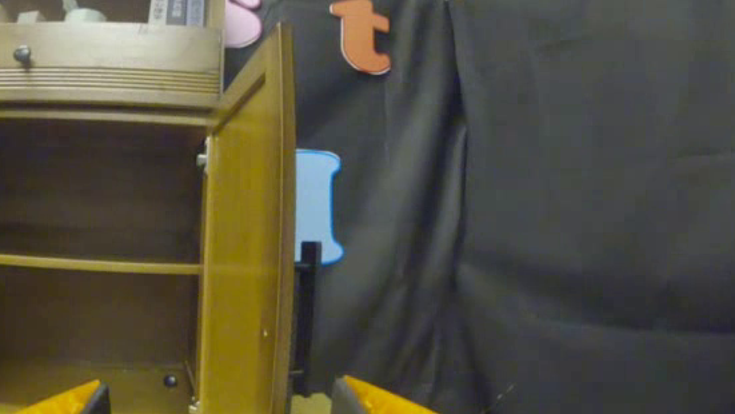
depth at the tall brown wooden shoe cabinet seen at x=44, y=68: 44.1 centimetres
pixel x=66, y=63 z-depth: 45.7 centimetres
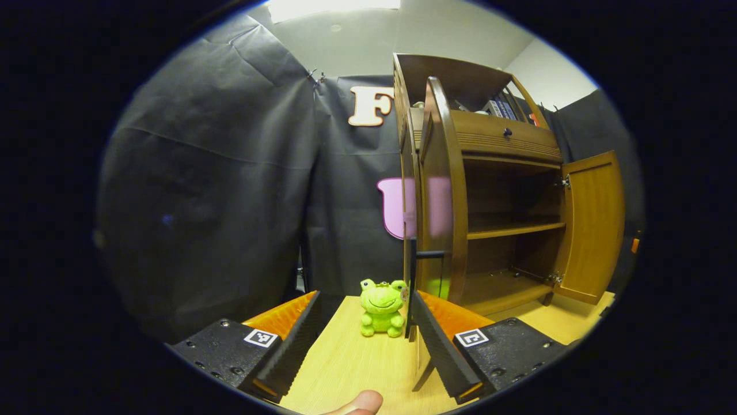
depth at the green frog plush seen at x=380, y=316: 46.3 centimetres
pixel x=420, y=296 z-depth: 13.3 centimetres
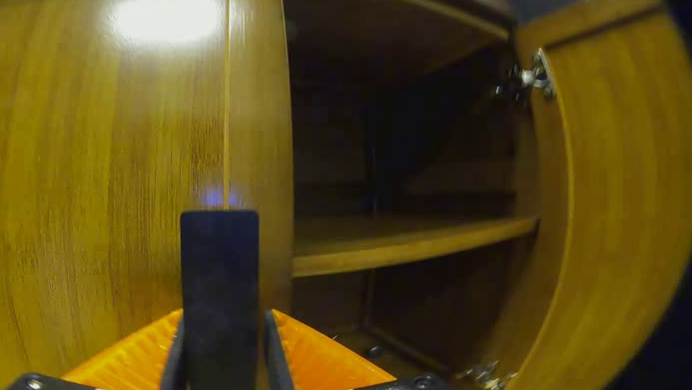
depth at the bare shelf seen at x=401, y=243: 21.0 centimetres
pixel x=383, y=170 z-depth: 53.7 centimetres
